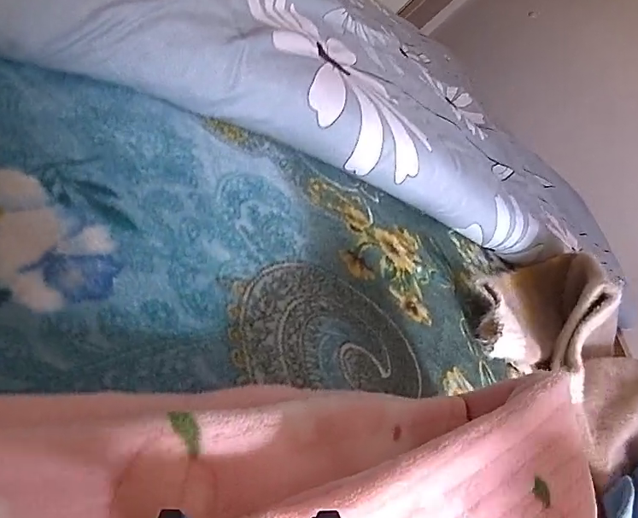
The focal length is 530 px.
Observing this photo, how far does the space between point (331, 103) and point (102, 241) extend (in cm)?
22.3

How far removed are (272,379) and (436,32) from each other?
3462 mm

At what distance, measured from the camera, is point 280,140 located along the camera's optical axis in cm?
39.1

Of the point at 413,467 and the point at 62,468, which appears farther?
the point at 413,467

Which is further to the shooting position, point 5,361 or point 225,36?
point 225,36

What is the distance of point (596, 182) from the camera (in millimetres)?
2157

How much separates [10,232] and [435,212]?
394mm

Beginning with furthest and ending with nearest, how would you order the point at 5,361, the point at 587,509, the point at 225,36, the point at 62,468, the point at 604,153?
1. the point at 604,153
2. the point at 225,36
3. the point at 587,509
4. the point at 5,361
5. the point at 62,468

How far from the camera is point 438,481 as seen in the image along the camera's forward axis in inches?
7.00

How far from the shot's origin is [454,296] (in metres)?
0.45

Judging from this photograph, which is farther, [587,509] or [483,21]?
[483,21]

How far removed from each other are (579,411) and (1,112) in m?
0.54

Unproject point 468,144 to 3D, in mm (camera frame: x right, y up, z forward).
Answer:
(190, 151, 640)

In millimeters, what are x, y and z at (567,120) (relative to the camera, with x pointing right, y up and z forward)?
(1238, 745, 2355)

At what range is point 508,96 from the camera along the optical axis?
267.0 centimetres

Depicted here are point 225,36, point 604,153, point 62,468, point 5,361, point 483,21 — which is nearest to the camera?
point 62,468

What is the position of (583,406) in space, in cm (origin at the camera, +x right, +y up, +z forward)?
(28.0, -13.5, 47.9)

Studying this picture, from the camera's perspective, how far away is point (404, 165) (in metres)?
0.45

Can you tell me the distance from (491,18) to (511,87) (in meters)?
0.59

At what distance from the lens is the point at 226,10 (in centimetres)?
36.1

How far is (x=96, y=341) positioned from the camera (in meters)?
0.19

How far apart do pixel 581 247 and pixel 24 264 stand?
792mm

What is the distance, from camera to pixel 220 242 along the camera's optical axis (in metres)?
0.28
